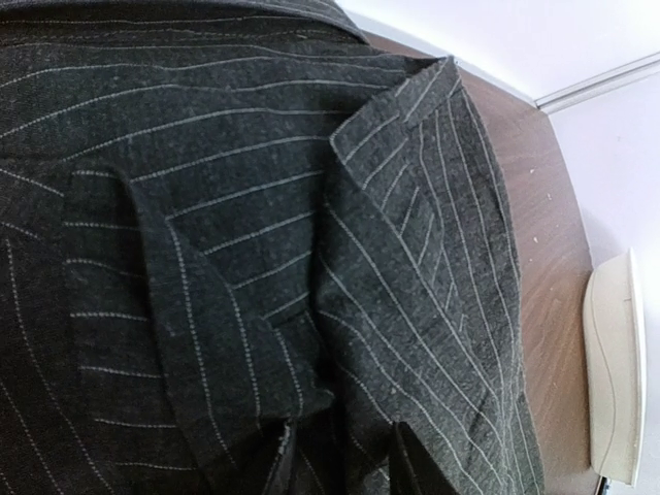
Work out how far the shirt at pixel [258, 206] is from the camera's viewpoint.
a. 411 millimeters b. 151 millimeters c. 249 millimeters d. 92 millimeters
d

Work out how far the point at [377, 133] is from the camera's viewpoint.
a. 119 millimeters b. 255 millimeters
a

Work out how far the point at [134, 265] is from the camera's viewpoint.
a. 119 millimeters b. 68 millimeters
b

Work out how far the point at [393, 367] is from the camera's viewpoint.
a. 59 millimeters b. 104 millimeters
b

Work out how far the point at [443, 336] is from the camera's viewpoint.
a. 63 millimeters b. 125 millimeters
b

Work out how far the point at [408, 357] is from the camera's viewpoint.
a. 487 millimeters b. 110 millimeters c. 231 millimeters
b

Distance of the point at [134, 109] from the lens?
a. 245 millimeters b. 71 millimeters c. 132 millimeters
b

Determine the distance from the shirt at pixel [258, 206] to the point at [393, 367].
a. 124 millimeters b. 32 millimeters c. 63 millimeters d. 242 millimeters
c

